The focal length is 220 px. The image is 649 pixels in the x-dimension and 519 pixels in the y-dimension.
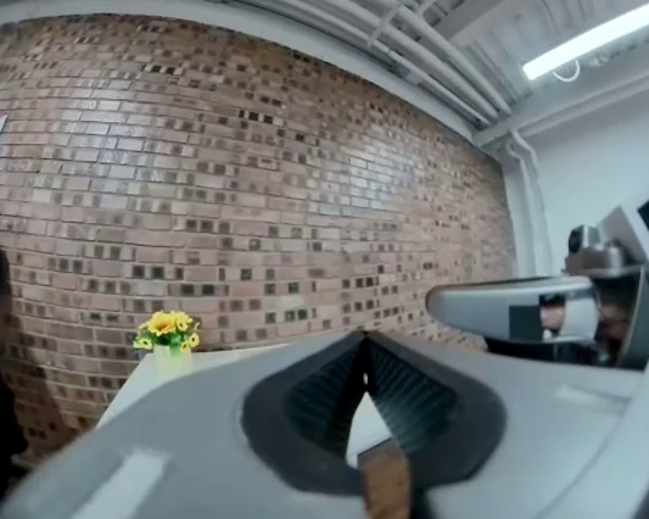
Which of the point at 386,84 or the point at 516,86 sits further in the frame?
the point at 516,86

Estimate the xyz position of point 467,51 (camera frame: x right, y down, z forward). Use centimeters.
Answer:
(116.3, -172.3, 105.3)

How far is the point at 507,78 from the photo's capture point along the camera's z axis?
121.2 centimetres

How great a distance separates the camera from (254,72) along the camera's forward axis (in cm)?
79.3

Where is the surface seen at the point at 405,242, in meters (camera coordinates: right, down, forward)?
(0.451, -0.090, 1.147)

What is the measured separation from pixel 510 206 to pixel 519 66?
1583 mm

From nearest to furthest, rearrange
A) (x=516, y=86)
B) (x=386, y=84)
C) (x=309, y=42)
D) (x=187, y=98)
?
(x=187, y=98) → (x=309, y=42) → (x=386, y=84) → (x=516, y=86)

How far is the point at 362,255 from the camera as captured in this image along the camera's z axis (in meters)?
1.016

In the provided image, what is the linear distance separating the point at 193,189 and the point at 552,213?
2890 mm

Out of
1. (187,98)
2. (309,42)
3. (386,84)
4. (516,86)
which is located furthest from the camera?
(516,86)

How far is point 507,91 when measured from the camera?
1.361 meters

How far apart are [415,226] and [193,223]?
1115mm

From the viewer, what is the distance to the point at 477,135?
164.5cm

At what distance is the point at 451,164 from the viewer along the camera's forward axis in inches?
56.47

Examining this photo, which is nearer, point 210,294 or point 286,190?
point 210,294

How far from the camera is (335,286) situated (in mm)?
949

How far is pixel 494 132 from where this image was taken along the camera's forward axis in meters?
1.483

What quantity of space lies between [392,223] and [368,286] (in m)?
0.371

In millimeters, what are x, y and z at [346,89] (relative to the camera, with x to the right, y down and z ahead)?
(106, -979, 1017)

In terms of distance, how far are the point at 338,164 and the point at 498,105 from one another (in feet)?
5.748

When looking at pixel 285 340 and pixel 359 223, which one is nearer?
pixel 285 340

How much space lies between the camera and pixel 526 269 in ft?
6.170

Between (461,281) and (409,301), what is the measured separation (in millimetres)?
567
